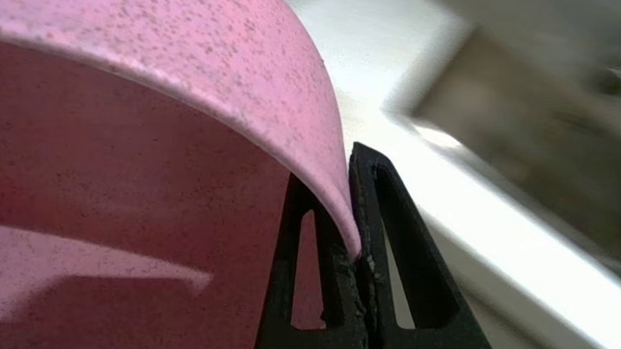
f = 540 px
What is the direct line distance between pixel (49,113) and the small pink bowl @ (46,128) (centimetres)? 0.5 centimetres
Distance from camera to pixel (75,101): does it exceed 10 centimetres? yes
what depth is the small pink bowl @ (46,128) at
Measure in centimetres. 17.1 centimetres
